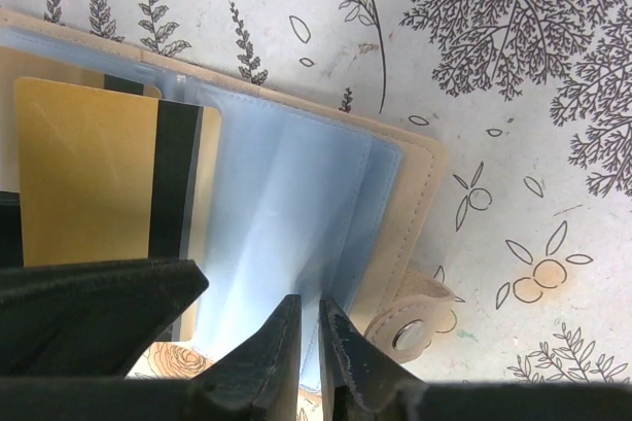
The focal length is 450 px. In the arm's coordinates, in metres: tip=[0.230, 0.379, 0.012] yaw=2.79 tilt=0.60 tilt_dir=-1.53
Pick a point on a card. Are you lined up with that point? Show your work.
Card: at (18, 64)
Where the gripper would land if it went straight down: (312, 302)
Gap right in the picture: about -0.101 m
Gap up in the picture: about 0.078 m
Picture right, in the arm's axes = (cos(yaw), sin(yaw)) = (cos(2.79), sin(2.79)) = (-0.939, 0.344)
Picture up, in the arm's axes = (-sin(yaw), cos(yaw)) = (-0.344, -0.939)
Move = gap right * picture right + gap up * picture up = -0.101 * (-0.939, 0.344) + 0.078 * (-0.344, -0.939) = (0.068, -0.108) m
New position = tip + move = (0.230, 0.379) + (0.068, -0.108) = (0.298, 0.271) m
Length of the move = sqrt(0.068^2 + (-0.108)^2) = 0.128 m
Lined up (within 0.02 m)? 0.128 >= 0.02, so no
